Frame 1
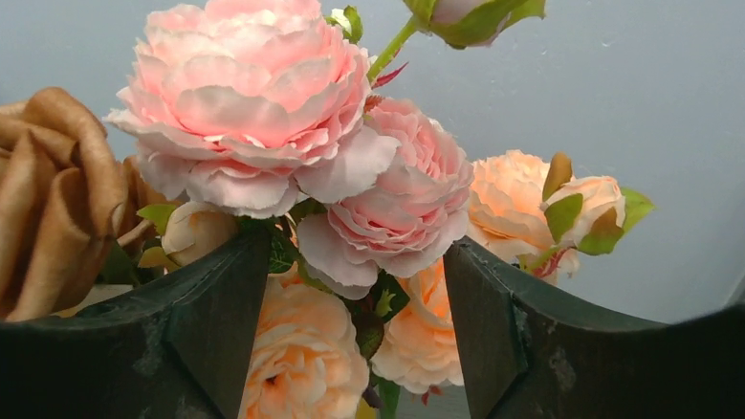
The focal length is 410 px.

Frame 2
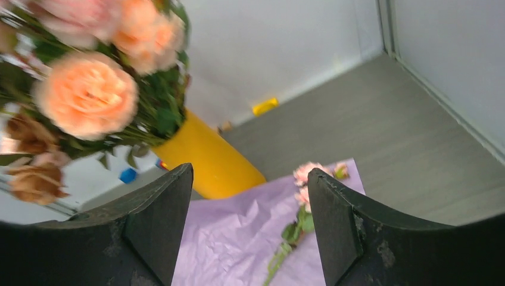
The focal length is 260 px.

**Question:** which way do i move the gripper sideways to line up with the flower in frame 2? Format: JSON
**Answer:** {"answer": "left"}

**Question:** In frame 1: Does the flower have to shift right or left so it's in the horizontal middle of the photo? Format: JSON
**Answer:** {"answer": "right"}

